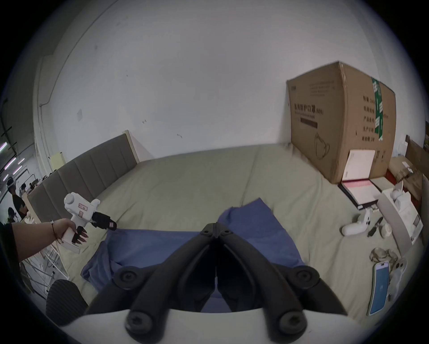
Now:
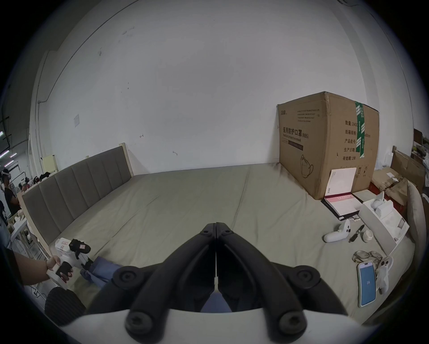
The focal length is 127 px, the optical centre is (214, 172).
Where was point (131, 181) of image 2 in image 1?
[136, 168]
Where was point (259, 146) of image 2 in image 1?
[269, 125]
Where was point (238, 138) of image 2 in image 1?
[245, 116]
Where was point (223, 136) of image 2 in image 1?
[229, 115]
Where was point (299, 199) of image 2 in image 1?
[314, 183]
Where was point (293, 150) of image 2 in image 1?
[306, 128]
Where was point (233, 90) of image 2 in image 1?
[237, 66]
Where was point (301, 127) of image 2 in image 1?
[315, 102]
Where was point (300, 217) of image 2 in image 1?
[315, 204]
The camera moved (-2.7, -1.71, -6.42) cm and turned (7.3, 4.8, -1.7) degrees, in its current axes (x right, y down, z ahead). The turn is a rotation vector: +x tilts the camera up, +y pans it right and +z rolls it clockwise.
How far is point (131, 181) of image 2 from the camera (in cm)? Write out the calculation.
Same point in image 1: (136, 168)
Lens distortion: too large to triangulate
Depth ≈ 105.2 cm
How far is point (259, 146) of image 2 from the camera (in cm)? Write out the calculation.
Same point in image 1: (269, 125)
Lens distortion: too large to triangulate
Depth ≈ 102.5 cm
